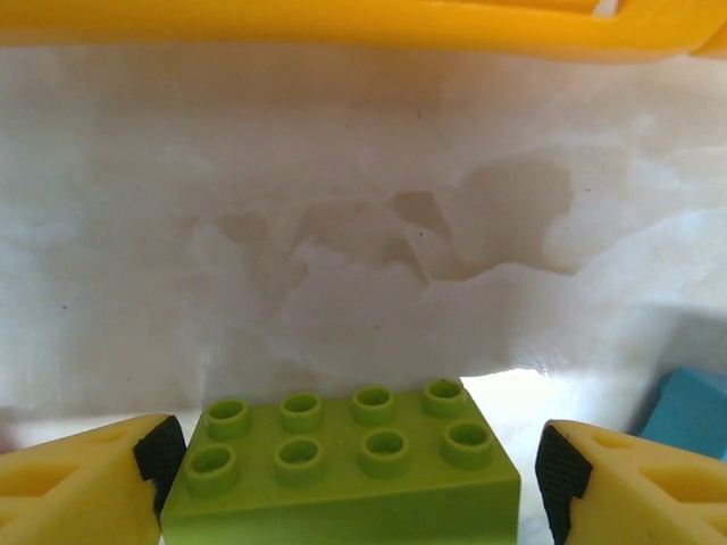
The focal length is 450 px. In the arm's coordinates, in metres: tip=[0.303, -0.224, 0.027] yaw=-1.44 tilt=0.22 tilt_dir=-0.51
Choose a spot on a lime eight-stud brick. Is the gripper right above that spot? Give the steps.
Lime eight-stud brick: at (342, 470)
Spot straight below the gripper: (359, 439)
Error right in the picture ≈ -0.005 m
Error up in the picture ≈ -0.001 m
Picture right, in the arm's axes = (cos(yaw), sin(yaw)) = (cos(-1.44), sin(-1.44)) = (0.130, -0.991)
Picture up, in the arm's axes = (-sin(yaw), cos(yaw)) = (0.991, 0.130)
Move = error right × picture right + error up × picture up = -0.005 × (0.130, -0.991) + (-0.001) × (0.991, 0.130) = (-0.002, 0.005) m
Target = tip + move = (0.303, -0.224) + (-0.002, 0.005) = (0.301, -0.219) m
Length of the move = √((-0.002)² + 0.005²) = 0.005 m
Lined up (within 0.02 m)? 0.005 < 0.02, so yes
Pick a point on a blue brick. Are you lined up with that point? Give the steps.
Blue brick: at (693, 402)
Spot straight below the gripper: (359, 439)
Error right in the picture ≈ 0.078 m
Error up in the picture ≈ 0.002 m
Picture right, in the arm's axes = (cos(yaw), sin(yaw)) = (cos(-1.44), sin(-1.44)) = (0.130, -0.991)
Picture up, in the arm's axes = (-sin(yaw), cos(yaw)) = (0.991, 0.130)
Move = error right × picture right + error up × picture up = 0.078 × (0.130, -0.991) + 0.002 × (0.991, 0.130) = (0.012, -0.077) m
Target = tip + move = (0.303, -0.224) + (0.012, -0.077) = (0.315, -0.301) m
Length of the move = √(0.012² + (-0.077)²) = 0.078 m
Lined up (within 0.02 m)? 0.078 ≥ 0.02, so no
